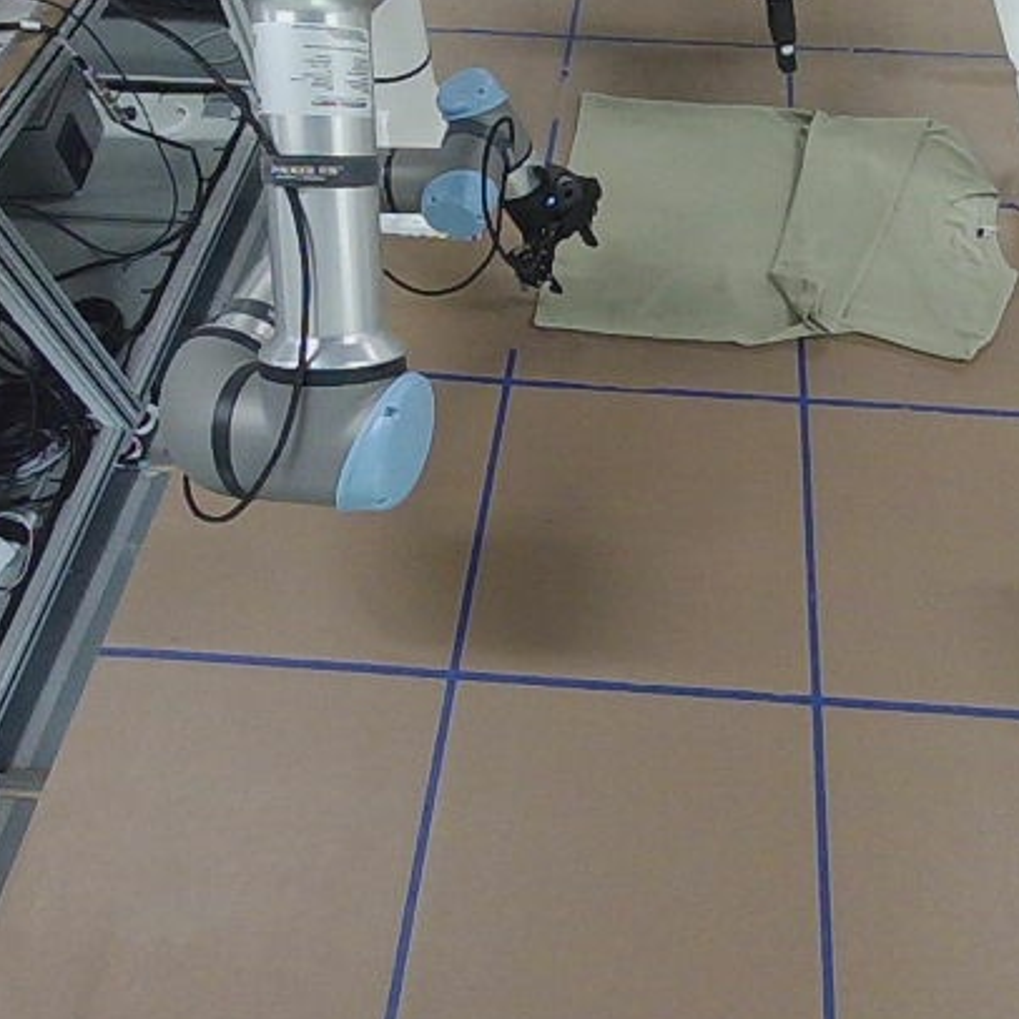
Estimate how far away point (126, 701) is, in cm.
100.3
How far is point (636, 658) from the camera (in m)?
1.030
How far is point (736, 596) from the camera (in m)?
1.076
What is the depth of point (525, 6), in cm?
177.3
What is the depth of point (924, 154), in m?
1.518
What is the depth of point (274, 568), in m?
1.093
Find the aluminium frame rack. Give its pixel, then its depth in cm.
(6, 530), 186.4 cm
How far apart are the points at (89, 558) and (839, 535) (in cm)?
167.7
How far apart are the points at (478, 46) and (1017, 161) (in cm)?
96.5
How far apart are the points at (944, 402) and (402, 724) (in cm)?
78.3
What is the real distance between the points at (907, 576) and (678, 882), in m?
0.427
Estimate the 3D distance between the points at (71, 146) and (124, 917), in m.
2.225
